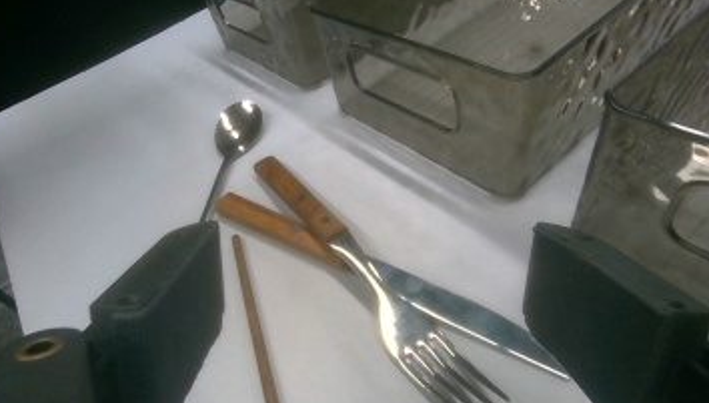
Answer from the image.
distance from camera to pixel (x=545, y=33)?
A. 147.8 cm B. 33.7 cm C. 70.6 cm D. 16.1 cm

B. 33.7 cm

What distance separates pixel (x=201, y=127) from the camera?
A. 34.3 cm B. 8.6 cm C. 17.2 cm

A. 34.3 cm

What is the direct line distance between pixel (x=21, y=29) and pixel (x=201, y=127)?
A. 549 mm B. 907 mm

B. 907 mm

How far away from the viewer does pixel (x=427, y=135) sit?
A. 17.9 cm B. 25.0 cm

B. 25.0 cm

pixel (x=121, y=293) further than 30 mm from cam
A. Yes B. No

A. Yes

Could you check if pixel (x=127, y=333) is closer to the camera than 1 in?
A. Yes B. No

B. No

